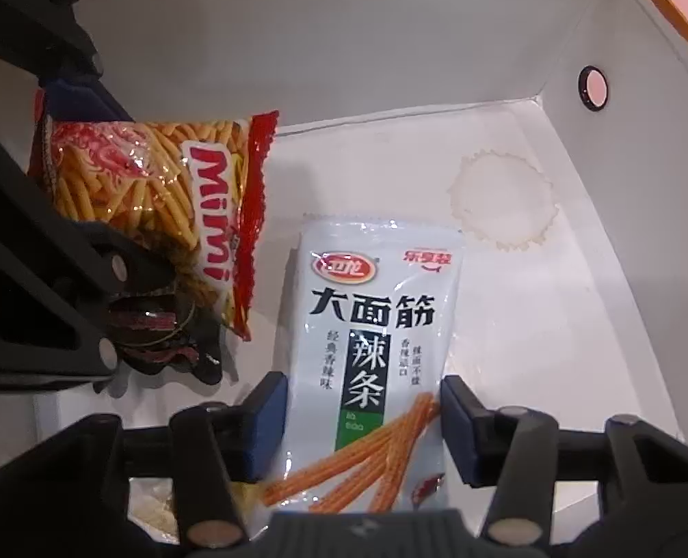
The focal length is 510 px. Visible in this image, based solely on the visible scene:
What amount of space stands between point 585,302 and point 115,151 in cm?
20.5

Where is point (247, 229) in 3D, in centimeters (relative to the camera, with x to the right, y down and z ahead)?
(-3.1, -1.6, 16.2)

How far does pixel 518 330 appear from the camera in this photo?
0.215m

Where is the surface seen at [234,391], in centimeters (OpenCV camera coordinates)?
(-4.4, 4.5, 20.0)

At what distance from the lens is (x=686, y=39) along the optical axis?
14.9cm

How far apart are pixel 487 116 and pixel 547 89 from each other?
38mm

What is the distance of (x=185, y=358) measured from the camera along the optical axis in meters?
0.186

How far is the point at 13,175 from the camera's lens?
0.258ft

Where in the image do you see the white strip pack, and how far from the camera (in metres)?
(374, 343), 0.143 metres

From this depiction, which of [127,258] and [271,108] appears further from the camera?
[271,108]

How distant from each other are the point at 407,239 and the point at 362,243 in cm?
1.5

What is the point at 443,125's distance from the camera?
25.2 centimetres

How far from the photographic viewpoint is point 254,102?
0.218m

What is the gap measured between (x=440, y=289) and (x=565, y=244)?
0.114 meters

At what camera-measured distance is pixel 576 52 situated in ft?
0.706

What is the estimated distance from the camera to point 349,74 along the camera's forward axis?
0.216 metres

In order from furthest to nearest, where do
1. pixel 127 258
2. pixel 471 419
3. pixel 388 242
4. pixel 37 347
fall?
pixel 388 242
pixel 127 258
pixel 471 419
pixel 37 347
